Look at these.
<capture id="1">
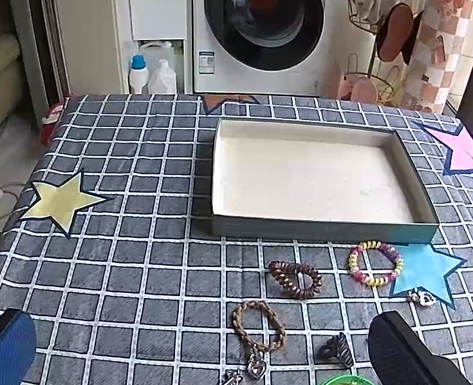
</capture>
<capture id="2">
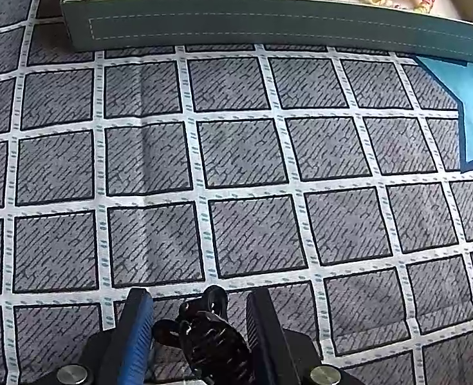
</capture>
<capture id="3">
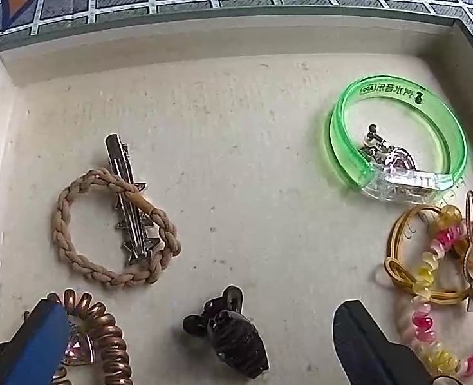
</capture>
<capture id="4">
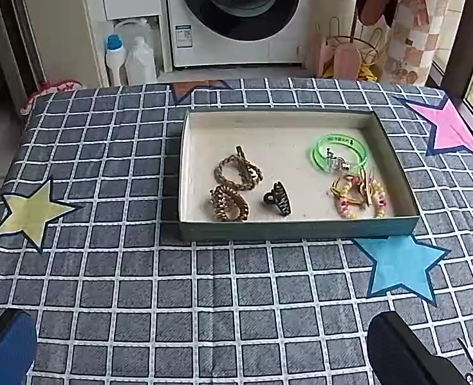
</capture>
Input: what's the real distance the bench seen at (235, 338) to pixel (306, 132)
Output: 0.329 m
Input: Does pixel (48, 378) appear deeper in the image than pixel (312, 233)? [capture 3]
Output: No
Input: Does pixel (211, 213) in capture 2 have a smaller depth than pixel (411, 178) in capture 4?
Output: Yes
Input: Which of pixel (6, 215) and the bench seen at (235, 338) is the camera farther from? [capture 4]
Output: Pixel (6, 215)
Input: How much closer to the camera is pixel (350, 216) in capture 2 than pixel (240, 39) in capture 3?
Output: 0.038 m
